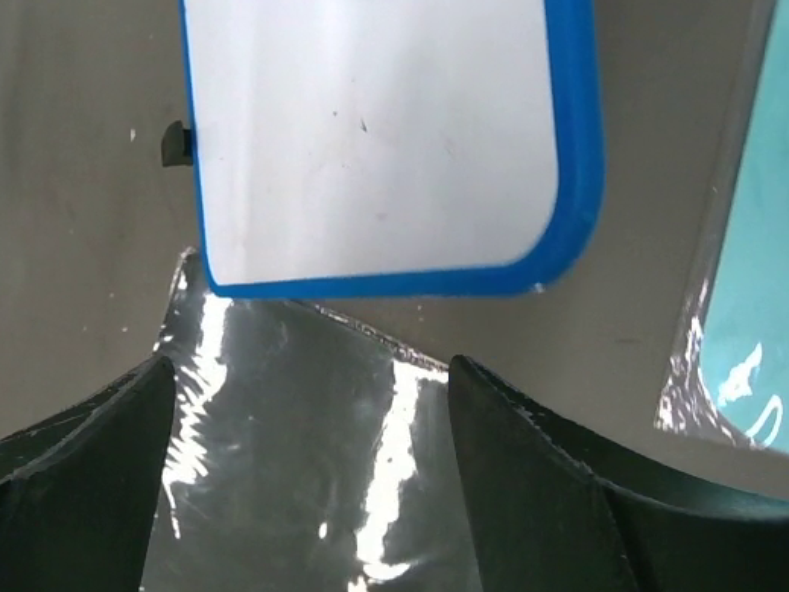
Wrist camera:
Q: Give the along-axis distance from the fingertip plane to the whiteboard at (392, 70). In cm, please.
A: 4.3 centimetres.
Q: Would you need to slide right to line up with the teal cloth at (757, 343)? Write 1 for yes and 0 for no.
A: 1
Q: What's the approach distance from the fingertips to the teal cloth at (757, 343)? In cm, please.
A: 4.2 centimetres.
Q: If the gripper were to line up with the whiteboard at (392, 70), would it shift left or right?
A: Right.
